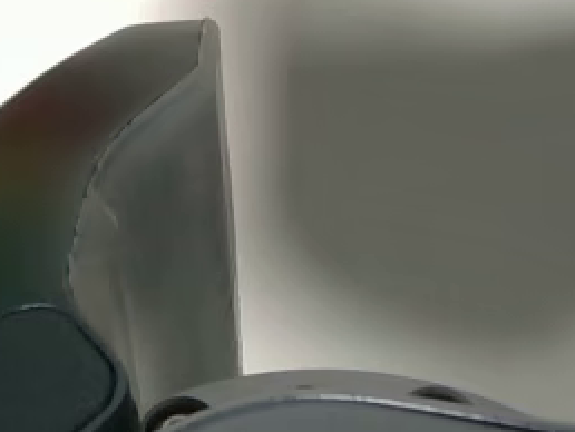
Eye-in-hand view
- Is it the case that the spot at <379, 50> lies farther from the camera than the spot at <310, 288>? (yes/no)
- No.
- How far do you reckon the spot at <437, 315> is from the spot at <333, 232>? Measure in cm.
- 3.8 centimeters.
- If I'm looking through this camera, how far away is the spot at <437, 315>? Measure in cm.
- 23.3 centimeters.
